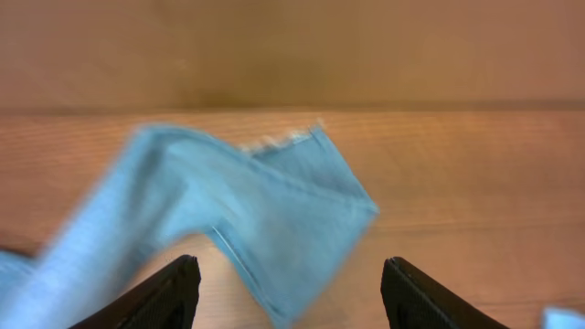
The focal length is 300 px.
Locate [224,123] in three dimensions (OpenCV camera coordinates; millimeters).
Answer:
(-86, -52, 390)

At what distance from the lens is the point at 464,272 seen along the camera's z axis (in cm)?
35.9

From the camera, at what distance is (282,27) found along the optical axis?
0.928 feet

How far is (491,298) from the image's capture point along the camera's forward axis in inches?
13.86

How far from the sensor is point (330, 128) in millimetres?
404

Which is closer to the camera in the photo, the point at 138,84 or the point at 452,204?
the point at 138,84

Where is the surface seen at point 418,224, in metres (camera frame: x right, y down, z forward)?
(0.162, 0.077, 0.373)

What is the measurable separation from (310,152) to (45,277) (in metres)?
0.328

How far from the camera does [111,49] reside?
0.283 m

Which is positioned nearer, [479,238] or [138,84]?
[138,84]

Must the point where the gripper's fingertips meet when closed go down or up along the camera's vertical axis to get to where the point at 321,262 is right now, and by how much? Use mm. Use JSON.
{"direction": "down", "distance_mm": 82}

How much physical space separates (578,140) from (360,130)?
1.094 ft

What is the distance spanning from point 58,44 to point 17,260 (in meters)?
0.234

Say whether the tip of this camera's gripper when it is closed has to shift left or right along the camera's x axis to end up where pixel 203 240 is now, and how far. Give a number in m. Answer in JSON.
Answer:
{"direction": "left", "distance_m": 0.099}

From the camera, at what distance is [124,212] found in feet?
1.116

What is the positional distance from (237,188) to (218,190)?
0.022m

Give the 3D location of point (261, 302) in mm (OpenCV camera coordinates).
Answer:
(-31, 155, 327)

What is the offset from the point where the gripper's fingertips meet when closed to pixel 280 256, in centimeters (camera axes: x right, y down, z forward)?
(-1.1, 7.4, 25.0)

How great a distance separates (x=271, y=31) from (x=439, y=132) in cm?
27.8

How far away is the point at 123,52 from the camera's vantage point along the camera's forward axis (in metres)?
0.288

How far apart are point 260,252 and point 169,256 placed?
10.3cm

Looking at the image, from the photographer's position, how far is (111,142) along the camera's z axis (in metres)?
0.368

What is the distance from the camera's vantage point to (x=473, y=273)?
0.359 meters

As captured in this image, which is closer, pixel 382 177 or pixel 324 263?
pixel 324 263

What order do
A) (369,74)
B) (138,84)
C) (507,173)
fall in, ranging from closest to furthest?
(138,84), (369,74), (507,173)

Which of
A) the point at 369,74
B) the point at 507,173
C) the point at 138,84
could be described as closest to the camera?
the point at 138,84

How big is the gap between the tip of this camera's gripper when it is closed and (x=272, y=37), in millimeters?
254
